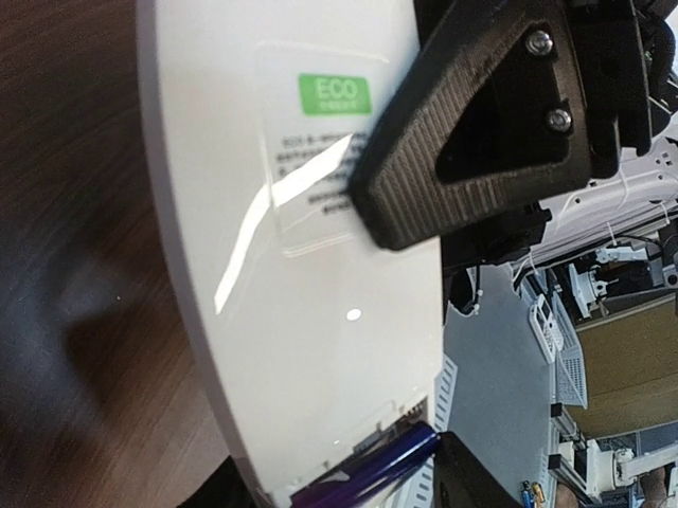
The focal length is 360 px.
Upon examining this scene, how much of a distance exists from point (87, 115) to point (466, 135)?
0.811ft

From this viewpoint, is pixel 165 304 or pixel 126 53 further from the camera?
pixel 126 53

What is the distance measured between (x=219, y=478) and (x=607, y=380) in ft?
10.68

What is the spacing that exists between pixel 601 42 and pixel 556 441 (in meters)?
0.77

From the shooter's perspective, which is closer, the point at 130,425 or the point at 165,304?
the point at 130,425

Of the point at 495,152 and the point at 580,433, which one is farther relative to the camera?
the point at 580,433

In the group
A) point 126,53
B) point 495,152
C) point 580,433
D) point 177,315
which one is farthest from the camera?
point 580,433

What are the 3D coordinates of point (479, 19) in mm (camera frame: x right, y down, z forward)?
(26, -49, 56)

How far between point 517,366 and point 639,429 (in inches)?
125.01

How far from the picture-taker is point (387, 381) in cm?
7.0

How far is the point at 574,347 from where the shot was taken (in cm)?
98.4

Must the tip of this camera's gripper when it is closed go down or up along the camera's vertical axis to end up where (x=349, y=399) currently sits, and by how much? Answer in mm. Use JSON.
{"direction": "up", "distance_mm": 28}

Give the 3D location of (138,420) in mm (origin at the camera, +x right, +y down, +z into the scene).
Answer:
(-117, 87, 162)

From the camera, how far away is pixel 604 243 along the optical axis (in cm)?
54.3

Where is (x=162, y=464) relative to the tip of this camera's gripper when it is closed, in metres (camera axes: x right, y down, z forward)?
(-0.106, 0.060, 0.069)

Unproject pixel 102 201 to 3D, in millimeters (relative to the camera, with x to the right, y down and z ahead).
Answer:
(-155, -40, 186)

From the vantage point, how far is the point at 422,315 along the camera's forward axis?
0.07 meters

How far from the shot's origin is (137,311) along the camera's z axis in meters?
0.18

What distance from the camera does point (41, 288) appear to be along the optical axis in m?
0.15

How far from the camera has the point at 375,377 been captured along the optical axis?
0.07 m

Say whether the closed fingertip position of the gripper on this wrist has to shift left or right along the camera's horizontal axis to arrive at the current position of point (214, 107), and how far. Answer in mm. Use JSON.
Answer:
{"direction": "left", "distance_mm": 18}

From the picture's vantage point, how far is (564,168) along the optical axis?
0.256 ft

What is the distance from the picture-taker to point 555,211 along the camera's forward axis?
1.073ft

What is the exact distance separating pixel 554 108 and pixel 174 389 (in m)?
0.22

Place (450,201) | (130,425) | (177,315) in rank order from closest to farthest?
(450,201) → (130,425) → (177,315)

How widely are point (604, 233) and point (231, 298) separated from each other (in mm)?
692

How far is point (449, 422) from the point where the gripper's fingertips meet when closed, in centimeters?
30.7
